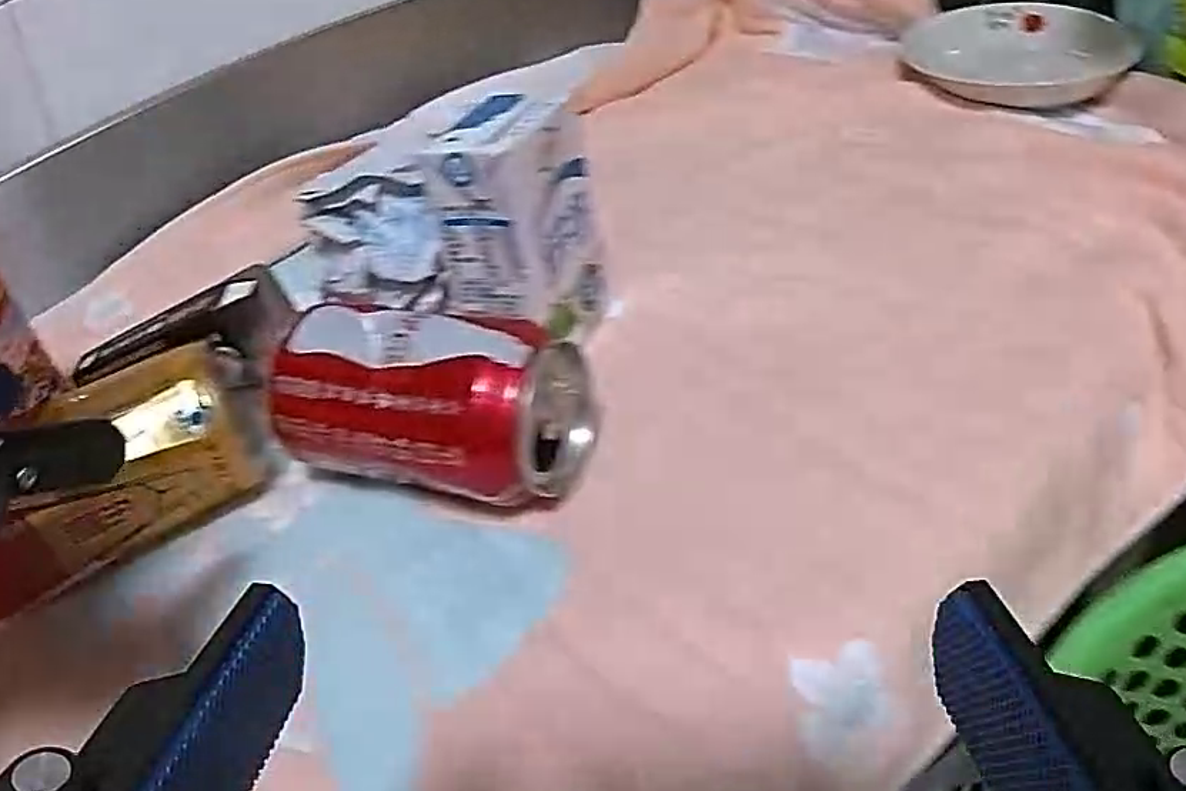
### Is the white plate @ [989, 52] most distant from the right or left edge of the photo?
left

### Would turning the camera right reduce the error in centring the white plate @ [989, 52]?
yes

